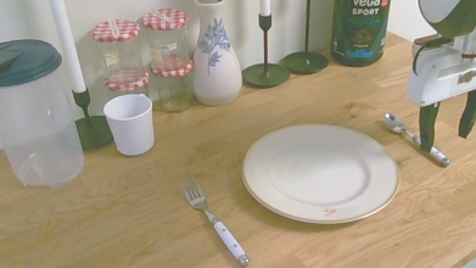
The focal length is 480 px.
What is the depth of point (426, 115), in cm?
75.7
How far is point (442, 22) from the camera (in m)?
0.574
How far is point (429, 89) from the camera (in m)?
0.708
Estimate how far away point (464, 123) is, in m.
0.821
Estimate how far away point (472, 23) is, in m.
0.564
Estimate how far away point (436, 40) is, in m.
0.693
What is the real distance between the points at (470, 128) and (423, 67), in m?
0.195
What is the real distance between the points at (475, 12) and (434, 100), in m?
0.197
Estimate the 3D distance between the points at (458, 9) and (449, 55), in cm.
15.9
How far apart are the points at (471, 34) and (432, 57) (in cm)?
6.2
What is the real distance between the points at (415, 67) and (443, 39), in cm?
5.8
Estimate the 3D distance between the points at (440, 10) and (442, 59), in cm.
13.9
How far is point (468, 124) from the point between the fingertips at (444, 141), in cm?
4.8
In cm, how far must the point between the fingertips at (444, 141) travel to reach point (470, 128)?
4.9
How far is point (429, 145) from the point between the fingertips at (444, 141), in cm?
5.0
